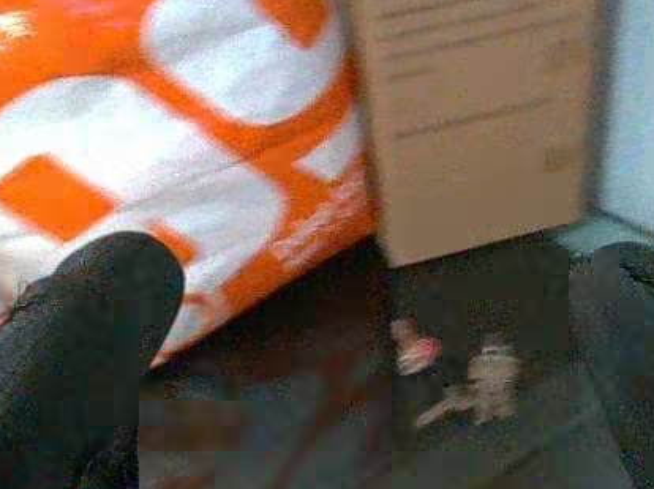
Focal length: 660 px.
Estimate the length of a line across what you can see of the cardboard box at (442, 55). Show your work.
Actual size ≈ 17.5 cm
Opposite edges: (357, 55), (597, 55)
Size in pixels = 597 − 357 = 240 px
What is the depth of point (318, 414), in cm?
41.9
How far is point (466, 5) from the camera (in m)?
0.425
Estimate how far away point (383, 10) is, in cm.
41.7
